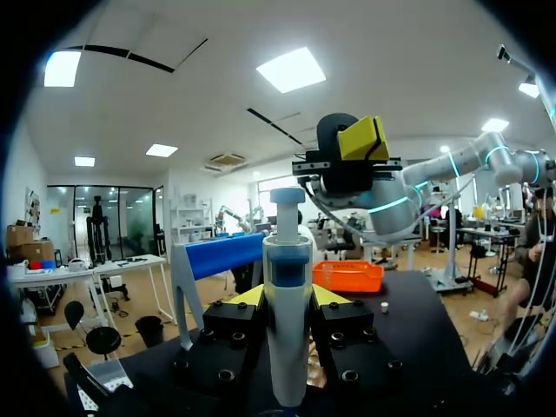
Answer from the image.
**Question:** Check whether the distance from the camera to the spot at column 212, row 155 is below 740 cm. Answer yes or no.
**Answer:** Yes

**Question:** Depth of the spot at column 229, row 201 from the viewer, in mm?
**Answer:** 6003 mm

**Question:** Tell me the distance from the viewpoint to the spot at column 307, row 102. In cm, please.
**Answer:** 223.7 cm

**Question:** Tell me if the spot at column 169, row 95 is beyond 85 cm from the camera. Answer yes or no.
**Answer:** Yes

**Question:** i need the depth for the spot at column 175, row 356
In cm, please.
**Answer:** 27.9 cm

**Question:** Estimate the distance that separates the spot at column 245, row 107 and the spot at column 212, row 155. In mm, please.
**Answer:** 2033 mm

